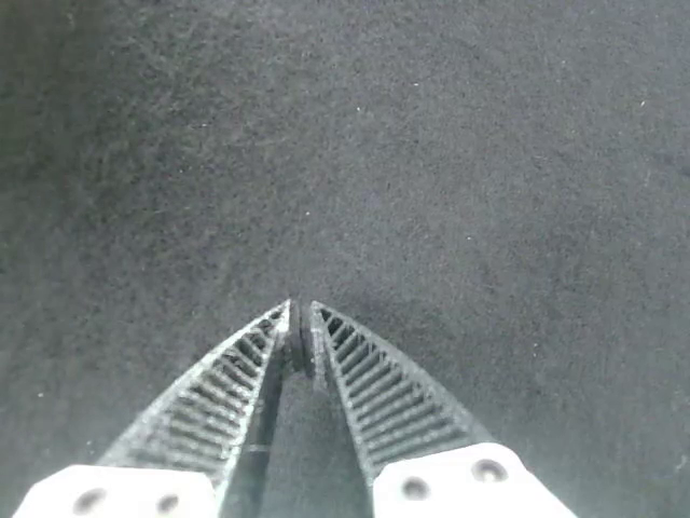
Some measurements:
[INFO] closer to viewer pixel (36, 225) vs pixel (613, 287): pixel (36, 225)
[INFO] pixel (120, 97) to pixel (424, 339) dist (millimetres): 123
[INFO] depth to pixel (120, 97) (millimetres): 155
[INFO] pixel (424, 339) depth estimate (millimetres): 160
[INFO] depth to pixel (622, 31) (millimetres): 199
[INFO] pixel (216, 375) depth (from camera) (millimetres): 103
[INFO] d(pixel (613, 287), pixel (216, 375)) (millimetres): 146
